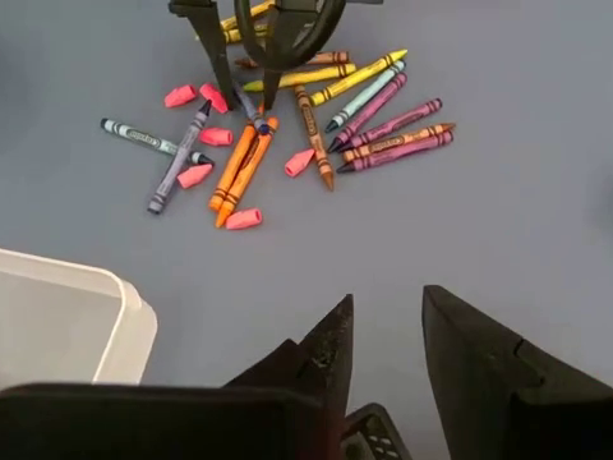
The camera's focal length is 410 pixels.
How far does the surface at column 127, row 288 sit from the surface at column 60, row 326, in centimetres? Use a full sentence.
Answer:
The surface at column 60, row 326 and the surface at column 127, row 288 are 8.8cm apart.
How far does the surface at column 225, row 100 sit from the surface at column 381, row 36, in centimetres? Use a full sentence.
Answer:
The surface at column 381, row 36 and the surface at column 225, row 100 are 14.3cm apart.
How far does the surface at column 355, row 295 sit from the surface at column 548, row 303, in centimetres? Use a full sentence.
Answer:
The surface at column 548, row 303 and the surface at column 355, row 295 are 13.3cm apart.
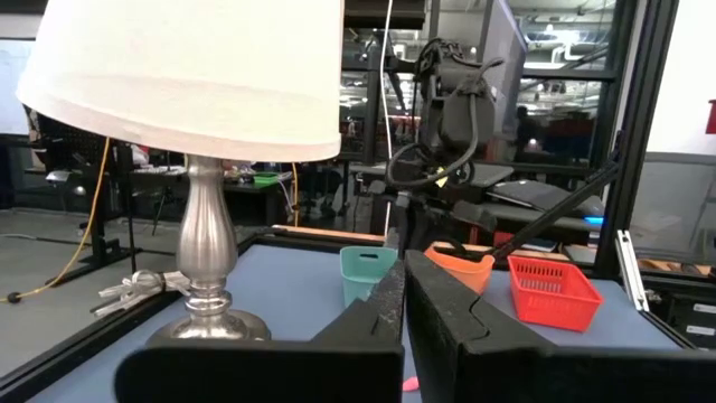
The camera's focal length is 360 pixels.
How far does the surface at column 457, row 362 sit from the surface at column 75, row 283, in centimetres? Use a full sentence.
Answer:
The surface at column 75, row 283 and the surface at column 457, row 362 are 294.0cm apart.
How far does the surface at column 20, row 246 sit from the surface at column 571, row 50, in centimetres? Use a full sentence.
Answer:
The surface at column 571, row 50 and the surface at column 20, row 246 are 505.9cm apart.
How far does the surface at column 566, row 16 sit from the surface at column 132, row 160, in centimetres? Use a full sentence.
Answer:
The surface at column 132, row 160 and the surface at column 566, row 16 are 383.7cm apart.
